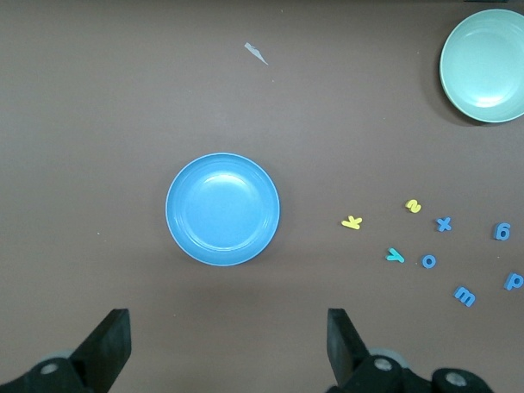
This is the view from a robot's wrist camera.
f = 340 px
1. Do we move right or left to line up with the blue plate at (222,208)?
left
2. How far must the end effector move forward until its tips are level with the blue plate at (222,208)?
roughly 43.2 cm
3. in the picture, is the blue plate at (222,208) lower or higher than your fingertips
higher
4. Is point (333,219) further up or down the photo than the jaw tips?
up
